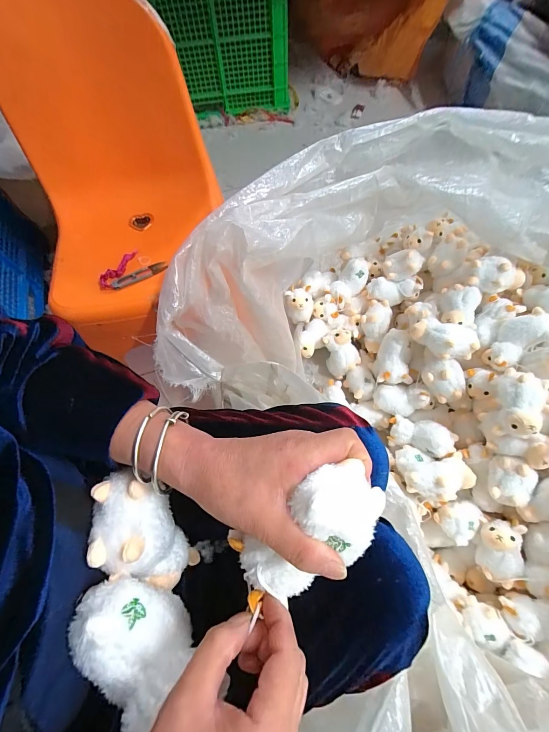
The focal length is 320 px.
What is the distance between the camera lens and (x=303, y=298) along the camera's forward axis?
750 millimetres

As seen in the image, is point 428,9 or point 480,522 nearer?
point 480,522

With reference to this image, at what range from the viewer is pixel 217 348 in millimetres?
613

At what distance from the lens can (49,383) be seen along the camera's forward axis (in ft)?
0.92

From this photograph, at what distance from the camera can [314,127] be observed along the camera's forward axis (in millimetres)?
1214

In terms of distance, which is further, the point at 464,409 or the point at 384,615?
the point at 464,409

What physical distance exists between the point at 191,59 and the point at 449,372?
4.038 feet

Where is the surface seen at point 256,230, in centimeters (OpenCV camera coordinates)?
(-2.7, -20.7, 48.9)

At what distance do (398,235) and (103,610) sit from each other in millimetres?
905

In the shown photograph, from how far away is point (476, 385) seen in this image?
2.074 ft

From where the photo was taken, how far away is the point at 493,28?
99.5cm

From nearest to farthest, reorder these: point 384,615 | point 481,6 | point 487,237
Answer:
point 384,615
point 487,237
point 481,6

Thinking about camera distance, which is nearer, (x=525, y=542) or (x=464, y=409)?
(x=525, y=542)

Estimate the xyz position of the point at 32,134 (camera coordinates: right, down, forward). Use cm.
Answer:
(-43.2, -41.4, 57.0)

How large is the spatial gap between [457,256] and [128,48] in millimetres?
706

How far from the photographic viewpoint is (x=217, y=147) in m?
1.27

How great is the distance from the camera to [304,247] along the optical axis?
0.55m

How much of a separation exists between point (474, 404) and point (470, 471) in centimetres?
14.2

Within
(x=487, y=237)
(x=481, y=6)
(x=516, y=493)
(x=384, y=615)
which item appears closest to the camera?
(x=384, y=615)

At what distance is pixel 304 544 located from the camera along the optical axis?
199 mm

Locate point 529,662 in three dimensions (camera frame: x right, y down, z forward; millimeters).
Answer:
(387, 450, 486)

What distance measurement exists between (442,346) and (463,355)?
0.05 meters

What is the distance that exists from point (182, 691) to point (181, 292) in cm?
43.5
